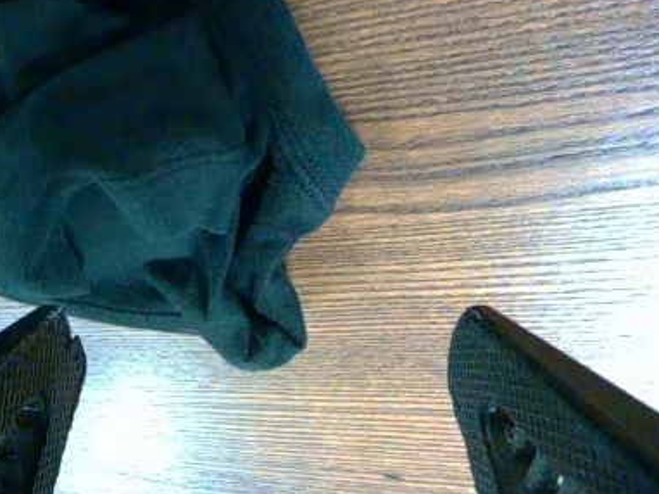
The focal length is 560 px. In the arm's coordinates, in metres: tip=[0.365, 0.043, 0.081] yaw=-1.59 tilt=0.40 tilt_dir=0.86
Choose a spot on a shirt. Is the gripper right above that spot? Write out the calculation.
Shirt: at (26, 99)
Going straight down, the gripper lands at: (353, 259)
Gap right in the picture: about -0.107 m
Gap up in the picture: about 0.052 m
Picture right, in the arm's axes = (cos(yaw), sin(yaw)) = (cos(-1.59), sin(-1.59)) = (-0.019, -1.000)
Picture up, in the arm's axes = (-sin(yaw), cos(yaw)) = (1.000, -0.019)
Move = gap right * picture right + gap up * picture up = -0.107 * (-0.019, -1.000) + 0.052 * (1.000, -0.019) = (0.054, 0.106) m
New position = tip + move = (0.365, 0.043) + (0.054, 0.106) = (0.419, 0.149) m
Distance to move = sqrt(0.054^2 + 0.106^2) = 0.119 m
Lined up (within 0.02 m)? 0.119 >= 0.02, so no
